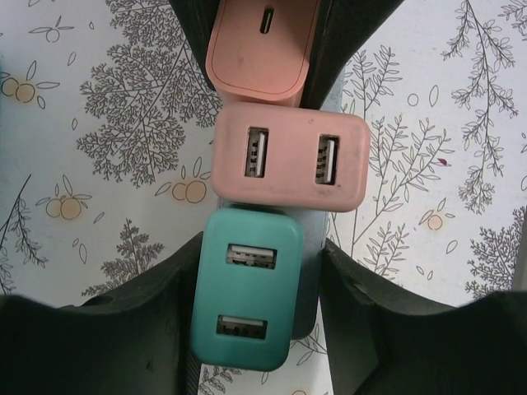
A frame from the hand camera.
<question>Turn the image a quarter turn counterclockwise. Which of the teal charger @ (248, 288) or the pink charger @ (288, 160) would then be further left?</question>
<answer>the pink charger</answer>
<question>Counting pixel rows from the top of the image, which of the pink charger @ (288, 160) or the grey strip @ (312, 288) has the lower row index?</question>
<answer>the pink charger</answer>
